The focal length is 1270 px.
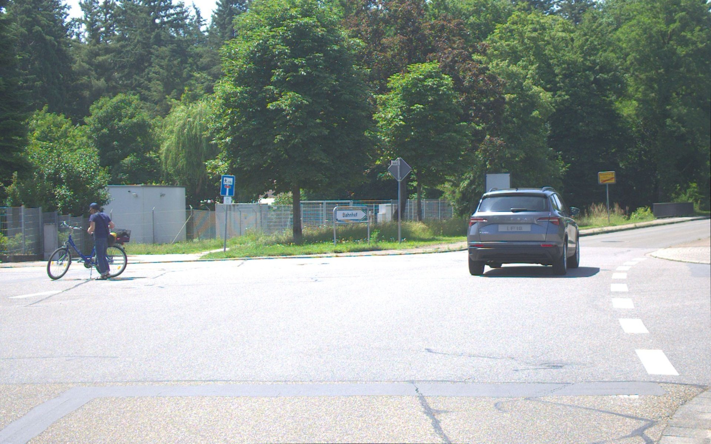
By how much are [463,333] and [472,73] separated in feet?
134

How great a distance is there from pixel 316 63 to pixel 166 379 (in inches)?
1384

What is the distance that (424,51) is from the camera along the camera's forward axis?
188 ft

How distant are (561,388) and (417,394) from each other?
1236 millimetres

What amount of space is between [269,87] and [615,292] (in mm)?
28216

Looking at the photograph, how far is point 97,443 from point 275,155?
124ft

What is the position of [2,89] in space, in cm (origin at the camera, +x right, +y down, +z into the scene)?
(-1155, -419, 4172)

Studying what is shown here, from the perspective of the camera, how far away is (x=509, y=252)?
2225cm

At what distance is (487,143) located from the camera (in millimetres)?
59757

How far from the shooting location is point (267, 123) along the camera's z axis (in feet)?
149

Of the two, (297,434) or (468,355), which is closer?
(297,434)

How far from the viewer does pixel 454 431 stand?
27.5ft

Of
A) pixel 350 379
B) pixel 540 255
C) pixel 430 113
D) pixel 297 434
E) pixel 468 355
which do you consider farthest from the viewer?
pixel 430 113

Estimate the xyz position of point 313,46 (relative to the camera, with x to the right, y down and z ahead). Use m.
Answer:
(-1.45, -6.16, 45.84)

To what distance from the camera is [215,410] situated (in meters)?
9.22

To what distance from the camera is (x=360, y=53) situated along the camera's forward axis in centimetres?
4646

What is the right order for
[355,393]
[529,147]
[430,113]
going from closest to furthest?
[355,393] < [430,113] < [529,147]

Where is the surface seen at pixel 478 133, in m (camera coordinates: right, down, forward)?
(5.05, -3.34, 50.84)

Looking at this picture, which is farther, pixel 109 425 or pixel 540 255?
pixel 540 255

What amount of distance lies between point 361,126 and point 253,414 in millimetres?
38246

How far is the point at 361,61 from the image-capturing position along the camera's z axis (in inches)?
1833

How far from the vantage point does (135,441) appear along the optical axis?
7927mm

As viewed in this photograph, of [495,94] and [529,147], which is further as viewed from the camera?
[529,147]
